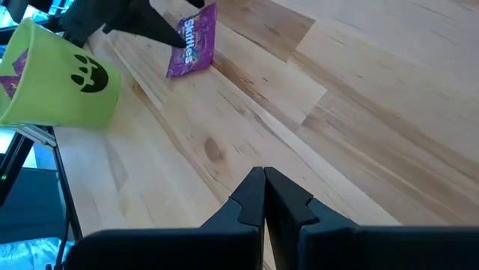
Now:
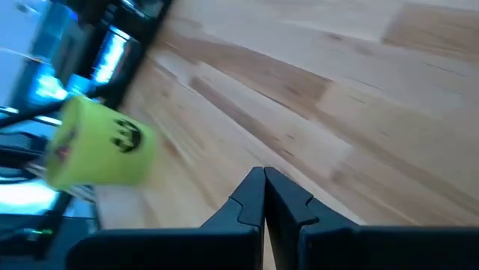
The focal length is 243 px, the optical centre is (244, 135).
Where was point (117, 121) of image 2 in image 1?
[75, 56]
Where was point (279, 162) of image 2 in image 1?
[252, 105]
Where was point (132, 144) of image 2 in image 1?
[92, 82]
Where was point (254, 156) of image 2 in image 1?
[227, 99]
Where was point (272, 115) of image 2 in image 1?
[248, 57]
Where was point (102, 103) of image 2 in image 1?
[62, 35]
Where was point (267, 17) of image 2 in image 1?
out of view
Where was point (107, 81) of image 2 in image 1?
[65, 11]
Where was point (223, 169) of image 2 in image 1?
[193, 113]
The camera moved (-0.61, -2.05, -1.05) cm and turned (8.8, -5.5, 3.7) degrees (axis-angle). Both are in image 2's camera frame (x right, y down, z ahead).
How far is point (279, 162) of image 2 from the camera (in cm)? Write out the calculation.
In image 1: (252, 105)
Lens distortion: small
With the camera's turn undone = (252, 105) rotated by (-8.8, 5.5, -3.7) degrees = (275, 141)
Disparity in y = 141 - 162 = -21 px
Pixels from centre = 141 - 135 = 6 px
Depth = (focal length * move down - pixels from centre * move ahead) / disparity = (243 * (-2.05) - 6 * (-1.05)) / (-21) = (-498.15 - (-6.3)) / (-21) = -491.85 / (-21) = 23.4 cm
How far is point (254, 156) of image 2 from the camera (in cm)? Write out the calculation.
In image 1: (227, 99)
Lens distortion: small
With the camera's turn undone = (227, 99) rotated by (-8.8, 5.5, -3.7) degrees = (249, 137)
Disparity in y = 137 - 156 = -19 px
Pixels from centre = 137 - 135 = 2 px
Depth = (focal length * move down - pixels from centre * move ahead) / disparity = (243 * (-2.05) - 2 * (-1.05)) / (-19) = (-498.15 - (-2.1)) / (-19) = -496.05 / (-19) = 26.1 cm
